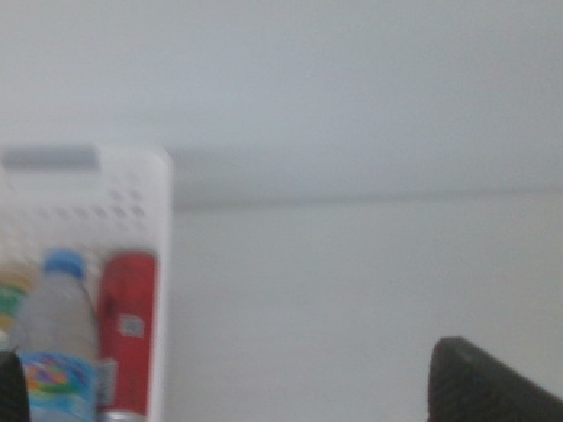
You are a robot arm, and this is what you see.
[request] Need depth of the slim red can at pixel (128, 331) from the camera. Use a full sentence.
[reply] Looking through the camera, the slim red can at pixel (128, 331) is about 465 millimeters away.
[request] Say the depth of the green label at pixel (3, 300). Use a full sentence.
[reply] The camera is separated from the green label at pixel (3, 300) by 509 millimeters.
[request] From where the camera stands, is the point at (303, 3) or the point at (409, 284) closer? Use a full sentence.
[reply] Comparing how far the point at (303, 3) and the point at (409, 284) are from the camera, the nearer is the point at (303, 3).
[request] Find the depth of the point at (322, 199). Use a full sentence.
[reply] The point at (322, 199) appears at a camera distance of 665 millimeters.
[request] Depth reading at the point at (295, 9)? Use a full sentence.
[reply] From the lens, the point at (295, 9) is about 502 millimeters away.
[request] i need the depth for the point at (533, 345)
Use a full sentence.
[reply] The image puts the point at (533, 345) at a depth of 561 millimeters.
